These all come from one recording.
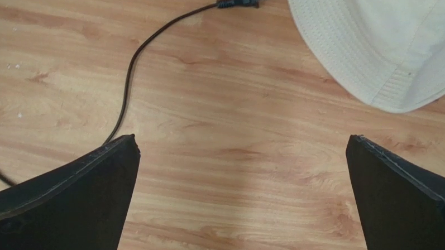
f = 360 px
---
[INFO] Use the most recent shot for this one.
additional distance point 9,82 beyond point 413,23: 9.6 centimeters.
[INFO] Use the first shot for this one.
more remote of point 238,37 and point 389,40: Point 238,37.
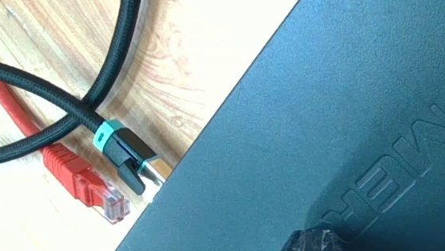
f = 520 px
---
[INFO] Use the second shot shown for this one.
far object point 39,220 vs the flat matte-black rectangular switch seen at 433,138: Point 39,220.
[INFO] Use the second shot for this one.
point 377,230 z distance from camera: 13.7 centimeters.
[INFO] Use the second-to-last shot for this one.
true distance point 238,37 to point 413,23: 16.9 centimeters.
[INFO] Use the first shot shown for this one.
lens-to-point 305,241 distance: 38.7 centimeters.
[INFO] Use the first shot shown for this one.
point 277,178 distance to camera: 38.5 centimeters.
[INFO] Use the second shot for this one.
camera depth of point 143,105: 20.6 centimeters.
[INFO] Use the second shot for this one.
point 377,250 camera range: 13.7 centimeters.
